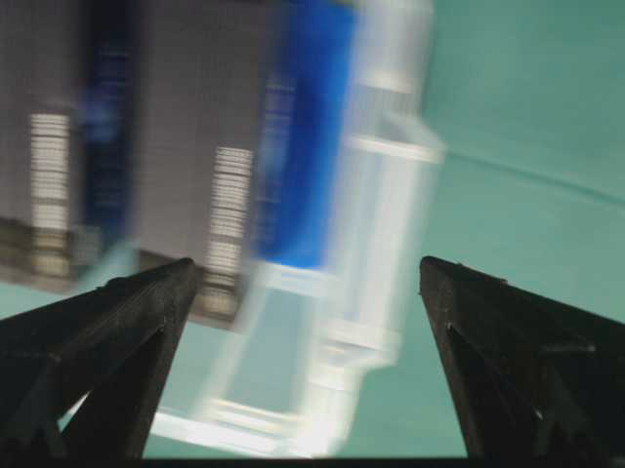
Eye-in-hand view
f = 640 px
[request] For this image, is the spot at (271, 383) less than 50 cm away from the camera?
[reply] Yes.
[request] Depth reading at the spot at (478, 303), in centimetres? Digits only.
[reply] 12.1
[request] I want to know how far the spot at (155, 168) is from the camera. Give it in centimetres. Digits only.
[reply] 26.2
[request] What distance separates the spot at (460, 357) from the spot at (271, 383), in centimetres? Digits only.
[reply] 20.3
[request] From where the camera sits, does the spot at (494, 130) lie nearer than the spot at (66, 341)?
[reply] No.
[request] Does the spot at (460, 357) sit beyond the 6 cm mark from the camera?
[reply] Yes.
[request] Quick one: depth of the spot at (457, 423), in centimetres? Digits only.
[reply] 42.7
